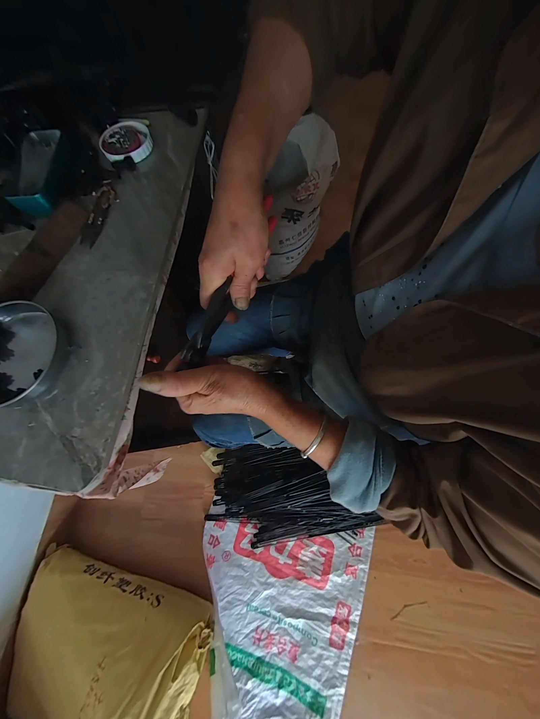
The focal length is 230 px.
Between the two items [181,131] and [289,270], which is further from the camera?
[289,270]

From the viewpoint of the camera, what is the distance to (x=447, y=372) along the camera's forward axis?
0.523 feet

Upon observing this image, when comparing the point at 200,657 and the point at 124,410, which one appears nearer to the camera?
the point at 124,410

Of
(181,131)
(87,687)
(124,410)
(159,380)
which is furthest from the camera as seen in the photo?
(87,687)

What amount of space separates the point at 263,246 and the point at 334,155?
0.84 meters

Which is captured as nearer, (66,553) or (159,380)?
(159,380)

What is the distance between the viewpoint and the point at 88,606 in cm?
74.9

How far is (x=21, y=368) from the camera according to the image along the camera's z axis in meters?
0.31

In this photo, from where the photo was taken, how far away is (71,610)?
738mm

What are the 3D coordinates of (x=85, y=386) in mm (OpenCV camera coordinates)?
(-241, 35, 299)

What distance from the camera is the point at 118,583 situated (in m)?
0.83

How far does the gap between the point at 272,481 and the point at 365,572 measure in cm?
47.9

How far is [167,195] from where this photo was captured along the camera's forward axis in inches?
15.29

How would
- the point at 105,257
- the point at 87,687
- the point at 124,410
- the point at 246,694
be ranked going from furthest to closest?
the point at 246,694, the point at 87,687, the point at 105,257, the point at 124,410

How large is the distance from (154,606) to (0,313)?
1.00 metres

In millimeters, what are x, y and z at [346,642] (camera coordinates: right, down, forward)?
(271, 1003, 810)

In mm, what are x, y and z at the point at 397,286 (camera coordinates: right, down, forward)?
(117, -67, 210)

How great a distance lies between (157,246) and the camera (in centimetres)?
36.4

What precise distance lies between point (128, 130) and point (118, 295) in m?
0.35

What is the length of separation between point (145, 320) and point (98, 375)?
0.311ft

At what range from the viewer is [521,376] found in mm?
122

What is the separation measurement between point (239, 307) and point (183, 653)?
1.07 metres

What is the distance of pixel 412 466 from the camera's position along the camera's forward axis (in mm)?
220
